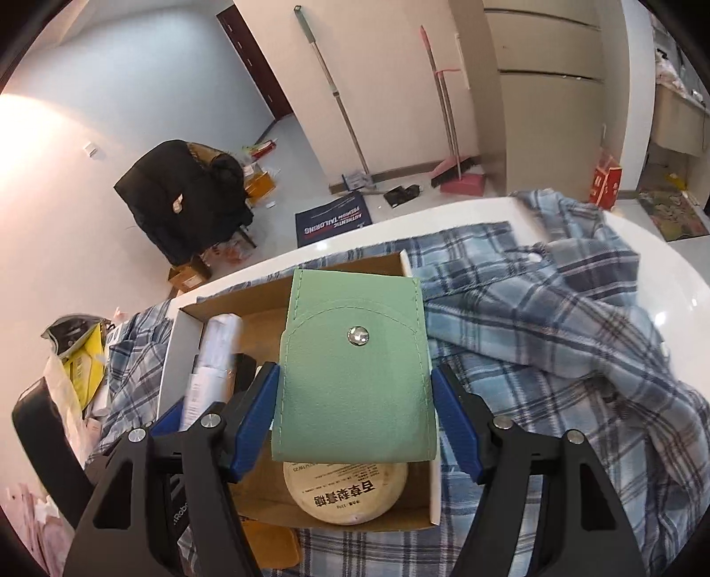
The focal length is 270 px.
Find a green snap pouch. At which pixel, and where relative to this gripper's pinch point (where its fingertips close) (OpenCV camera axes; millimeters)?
(355, 369), offset (-1, -5, -14)

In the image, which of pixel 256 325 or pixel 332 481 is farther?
pixel 256 325

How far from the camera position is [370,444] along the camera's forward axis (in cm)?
10.0

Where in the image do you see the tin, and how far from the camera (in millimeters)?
[345,492], 117 millimeters

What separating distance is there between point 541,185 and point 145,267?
2381 millimetres

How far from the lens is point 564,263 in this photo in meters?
0.173

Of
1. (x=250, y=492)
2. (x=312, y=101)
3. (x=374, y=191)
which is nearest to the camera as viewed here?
(x=250, y=492)

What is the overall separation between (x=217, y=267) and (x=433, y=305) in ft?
5.847

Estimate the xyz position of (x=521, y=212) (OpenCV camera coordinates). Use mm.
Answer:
(176, -88, 238)

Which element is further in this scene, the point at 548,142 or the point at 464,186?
the point at 464,186

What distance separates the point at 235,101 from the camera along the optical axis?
8.257 ft

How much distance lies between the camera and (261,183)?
194.3cm

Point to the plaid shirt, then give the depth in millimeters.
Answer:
(554,319), 142 millimeters

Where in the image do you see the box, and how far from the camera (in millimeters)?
(178,351), 233 millimeters

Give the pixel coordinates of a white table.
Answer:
[656, 267]

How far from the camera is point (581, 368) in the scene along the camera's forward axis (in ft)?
0.405

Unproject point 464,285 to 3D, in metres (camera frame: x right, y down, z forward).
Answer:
(0.087, -0.009, 0.202)

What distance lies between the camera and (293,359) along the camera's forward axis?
116 mm

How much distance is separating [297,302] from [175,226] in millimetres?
1417

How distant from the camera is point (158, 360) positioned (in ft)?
0.867

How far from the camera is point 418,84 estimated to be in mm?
1017

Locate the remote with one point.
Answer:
(211, 365)

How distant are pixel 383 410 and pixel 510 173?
1.222m
